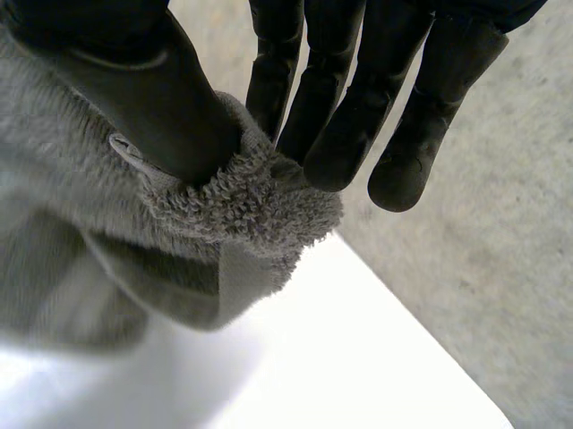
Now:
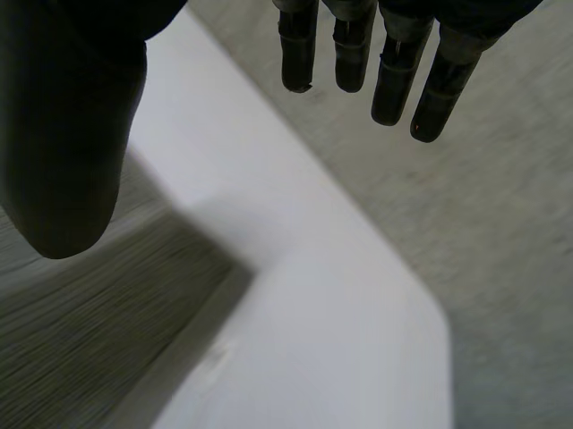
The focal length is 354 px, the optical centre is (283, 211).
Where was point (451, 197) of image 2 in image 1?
[506, 307]
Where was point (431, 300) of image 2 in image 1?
[498, 415]
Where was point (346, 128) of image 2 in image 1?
[396, 241]
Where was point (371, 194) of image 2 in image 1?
[424, 302]
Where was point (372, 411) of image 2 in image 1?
out of view
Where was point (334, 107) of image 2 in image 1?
[384, 223]
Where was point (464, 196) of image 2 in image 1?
[518, 305]
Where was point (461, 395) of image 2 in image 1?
out of view
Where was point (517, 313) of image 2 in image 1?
out of view
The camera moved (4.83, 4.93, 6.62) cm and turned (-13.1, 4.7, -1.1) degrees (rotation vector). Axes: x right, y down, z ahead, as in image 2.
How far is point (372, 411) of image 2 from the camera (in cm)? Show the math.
Match in image 1: out of view, so can't triangulate
Estimated depth ≈ 34.7 cm
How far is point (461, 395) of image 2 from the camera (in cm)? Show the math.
Match in image 1: out of view, so can't triangulate
Estimated depth ≈ 65.9 cm
